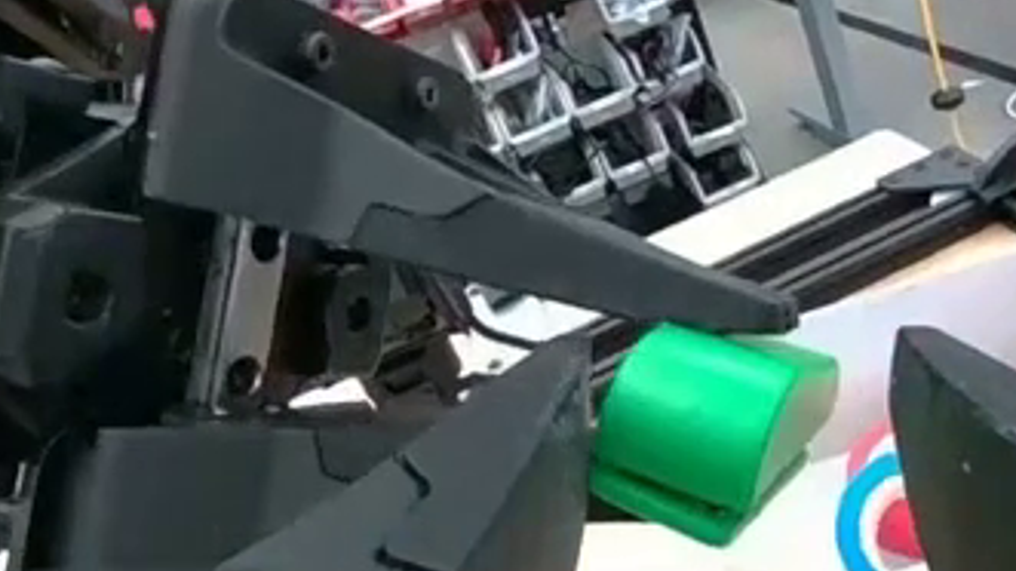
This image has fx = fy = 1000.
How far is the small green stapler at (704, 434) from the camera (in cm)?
10.3
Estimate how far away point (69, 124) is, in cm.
14.0
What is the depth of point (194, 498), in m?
0.121
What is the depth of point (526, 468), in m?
0.073
